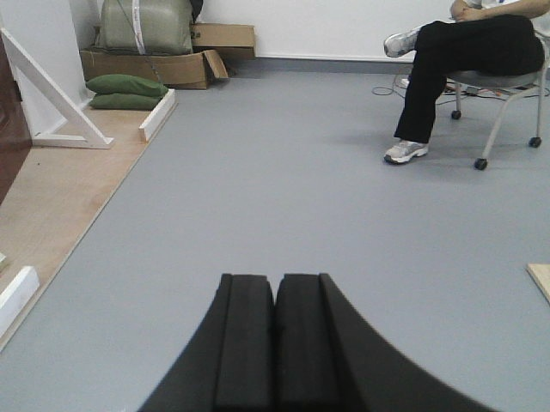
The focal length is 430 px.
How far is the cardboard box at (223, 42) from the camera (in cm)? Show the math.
True span ~ 24.2 cm
Edges: (223, 24), (223, 57)
Span in pixels = 57 - 24 = 33 px
Depth = focal length * true span / span in pixels = 430 * 24.2 / 33 = 315.3 cm
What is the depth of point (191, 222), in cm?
173.3
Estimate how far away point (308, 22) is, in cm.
341.4
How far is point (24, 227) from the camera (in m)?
1.660
